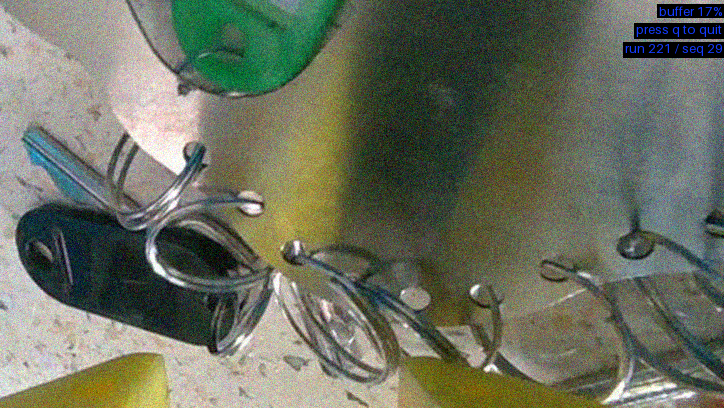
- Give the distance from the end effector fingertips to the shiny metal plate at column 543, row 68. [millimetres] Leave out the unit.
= 55
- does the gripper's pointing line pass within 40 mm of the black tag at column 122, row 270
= yes
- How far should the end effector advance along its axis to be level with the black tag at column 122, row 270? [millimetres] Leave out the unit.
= 27
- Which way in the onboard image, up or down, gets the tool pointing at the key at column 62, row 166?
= up
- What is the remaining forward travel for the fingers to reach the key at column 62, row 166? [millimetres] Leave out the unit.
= 37
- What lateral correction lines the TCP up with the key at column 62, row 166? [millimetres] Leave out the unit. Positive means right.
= -40
